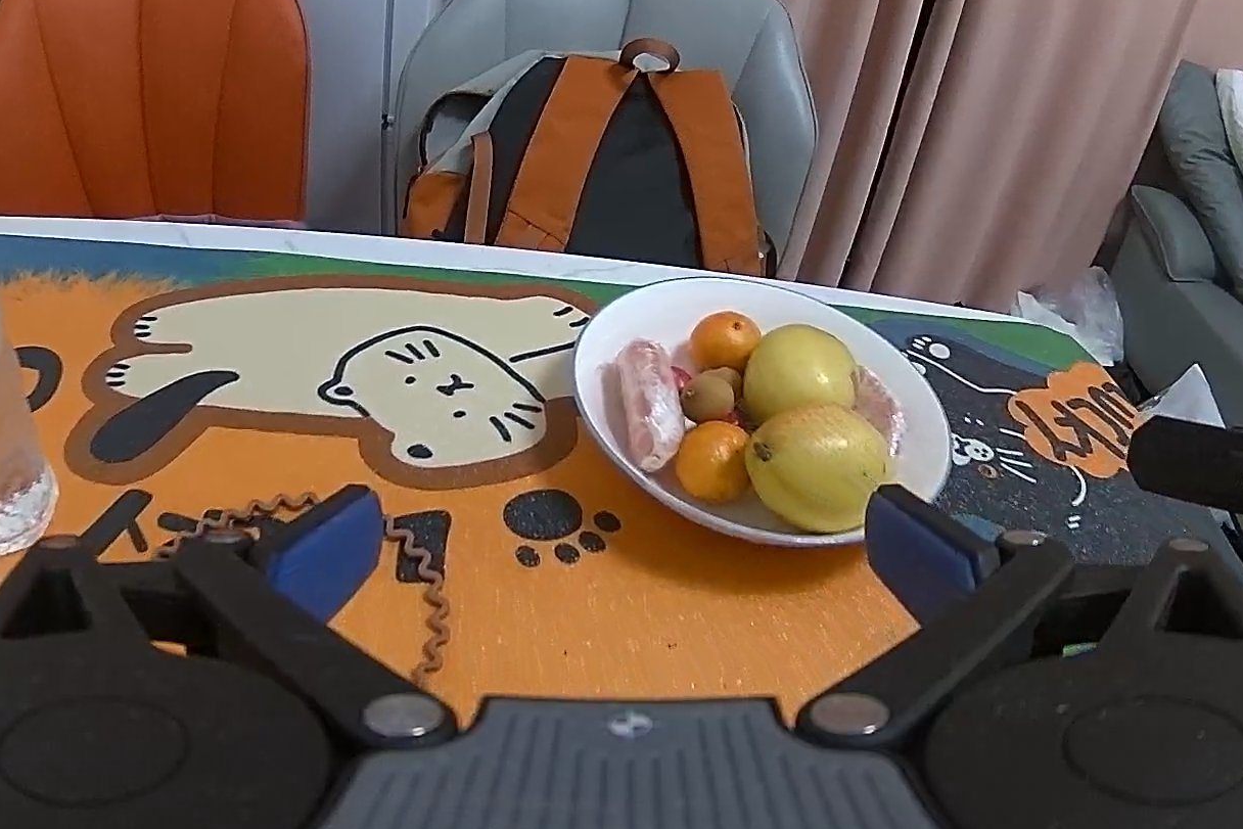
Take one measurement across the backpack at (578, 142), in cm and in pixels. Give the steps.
True size ~ 35.9 cm
Edges: (420, 125), (748, 162)
Apparent size = sqrt((748 - 420)**2 + (162 - 125)**2) = 330 px
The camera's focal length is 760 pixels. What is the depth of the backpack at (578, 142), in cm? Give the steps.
Distance from the camera = focal length * true size / apparent size = 760 * 35.9 / 330 = 82.7 cm
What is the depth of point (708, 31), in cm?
85.8
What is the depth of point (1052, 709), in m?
0.055
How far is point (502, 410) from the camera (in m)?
0.410
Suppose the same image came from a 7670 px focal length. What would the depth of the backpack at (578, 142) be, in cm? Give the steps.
Distance from the camera = focal length * true size / apparent size = 7670 * 35.9 / 330 = 834.4 cm
